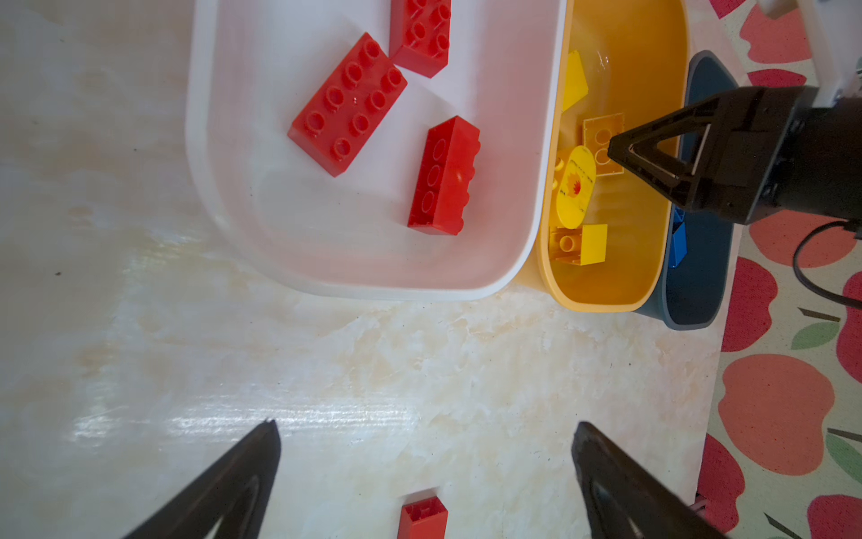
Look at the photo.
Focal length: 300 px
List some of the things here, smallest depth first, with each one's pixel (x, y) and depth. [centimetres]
- white plastic bin: [255, 64], 15.1 cm
- red toy brick: [333, 127], 15.6 cm
- red toy brick: [420, 29], 17.3 cm
- red toy brick: [447, 170], 17.8 cm
- yellow toy brick: [576, 87], 23.0 cm
- yellow toy brick: [586, 245], 25.4 cm
- yellow plastic bin: [633, 54], 27.7 cm
- blue toy brick: [678, 248], 34.7 cm
- dark blue plastic bin: [688, 296], 36.5 cm

